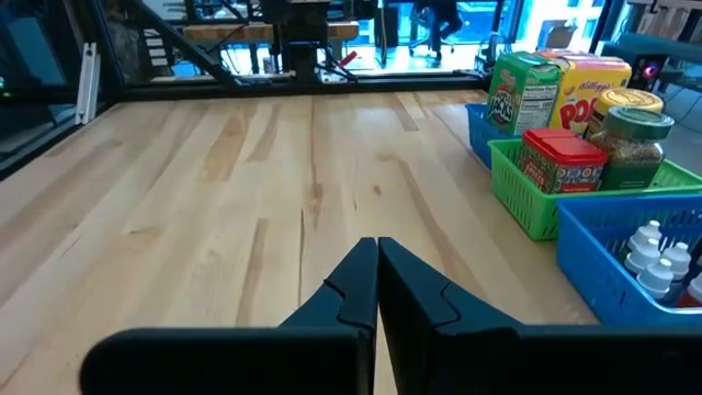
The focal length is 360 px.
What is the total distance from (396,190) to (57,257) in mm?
329

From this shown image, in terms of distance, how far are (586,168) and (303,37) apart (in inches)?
21.29

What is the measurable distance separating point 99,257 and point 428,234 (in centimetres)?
29.6

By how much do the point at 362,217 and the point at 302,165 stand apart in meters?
0.135

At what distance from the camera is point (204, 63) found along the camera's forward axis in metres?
0.661

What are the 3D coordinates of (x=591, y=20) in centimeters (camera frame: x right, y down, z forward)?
(281.2, -202.6, 409.0)

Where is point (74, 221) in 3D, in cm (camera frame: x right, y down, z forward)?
(-27.8, 2.6, 35.7)

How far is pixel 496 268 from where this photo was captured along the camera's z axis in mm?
298

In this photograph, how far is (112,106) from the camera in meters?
0.663

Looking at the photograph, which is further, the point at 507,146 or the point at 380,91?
the point at 380,91

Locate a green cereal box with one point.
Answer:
(521, 99)

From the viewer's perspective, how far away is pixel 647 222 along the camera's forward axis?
287 millimetres

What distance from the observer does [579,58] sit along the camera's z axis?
37.6 cm

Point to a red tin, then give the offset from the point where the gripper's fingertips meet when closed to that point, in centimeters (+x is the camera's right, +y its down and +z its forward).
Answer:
(559, 159), offset (16.0, -4.7, 17.8)

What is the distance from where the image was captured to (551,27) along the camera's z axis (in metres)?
4.241

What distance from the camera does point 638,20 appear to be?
3.200m

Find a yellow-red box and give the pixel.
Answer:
[588,99]

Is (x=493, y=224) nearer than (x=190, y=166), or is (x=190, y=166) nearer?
(x=493, y=224)

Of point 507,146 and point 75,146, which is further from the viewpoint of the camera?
point 75,146

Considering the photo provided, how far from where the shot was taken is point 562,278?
28.7 cm
